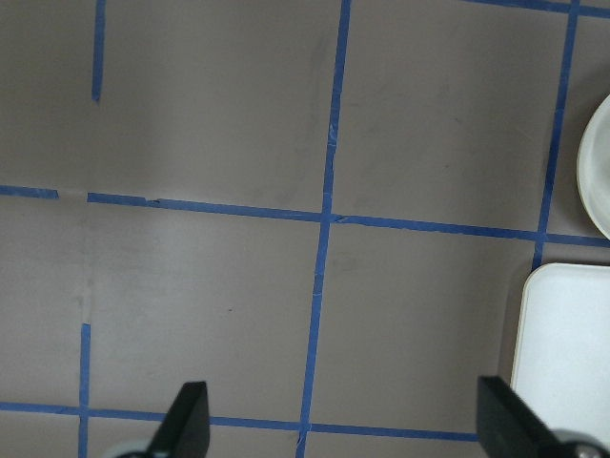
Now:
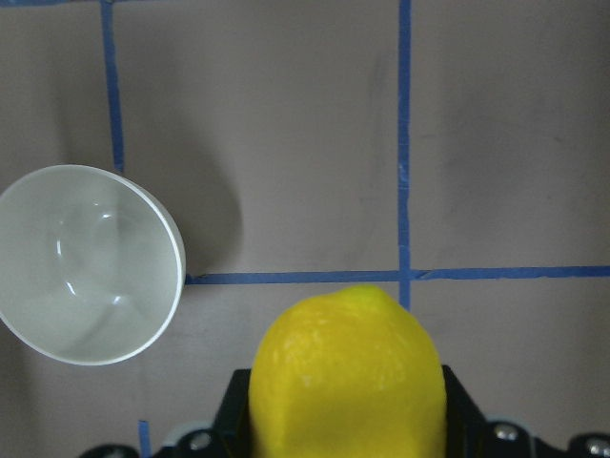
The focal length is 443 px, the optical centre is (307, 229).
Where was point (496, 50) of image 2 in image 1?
[414, 42]
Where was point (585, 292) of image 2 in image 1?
[470, 248]
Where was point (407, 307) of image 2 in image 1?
[325, 245]
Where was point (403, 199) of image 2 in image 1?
[331, 154]
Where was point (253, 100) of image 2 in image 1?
[216, 56]
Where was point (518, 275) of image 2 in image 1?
[418, 228]
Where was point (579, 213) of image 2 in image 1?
[469, 182]
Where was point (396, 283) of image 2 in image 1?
[319, 224]
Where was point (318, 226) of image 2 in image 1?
[259, 168]
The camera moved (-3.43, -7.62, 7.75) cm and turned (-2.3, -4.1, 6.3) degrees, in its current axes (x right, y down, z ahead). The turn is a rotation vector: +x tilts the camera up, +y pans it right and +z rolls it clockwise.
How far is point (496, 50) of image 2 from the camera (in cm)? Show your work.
Same point in image 1: (414, 42)
Lens distortion: small
Corrected for the turn = (414, 42) rotated by (2.3, 4.1, -6.3) degrees = (427, 4)
Disparity in x = 427 - 496 = -69 px
Pixels from centre = 427 - 307 = 120 px
Depth = (focal length * move right - pixels from centre * move ahead) / disparity = (443 * (-3.43) - 120 * 7.75) / (-69) = (-1519.49 - 930) / (-69) = -2449.49 / (-69) = 35.5 cm
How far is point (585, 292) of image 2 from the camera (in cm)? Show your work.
Same point in image 1: (470, 248)
Lens distortion: small
Corrected for the turn = (470, 248) rotated by (2.3, 4.1, -6.3) degrees = (507, 210)
Disparity in y = 210 - 292 = -82 px
Pixels from centre = 210 - 229 = -19 px
Depth = (focal length * move down - pixels from centre * move ahead) / disparity = (443 * (-7.62) - (-19) * 7.75) / (-82) = (-3375.66 - (-147.25)) / (-82) = -3228.41 / (-82) = 39.4 cm
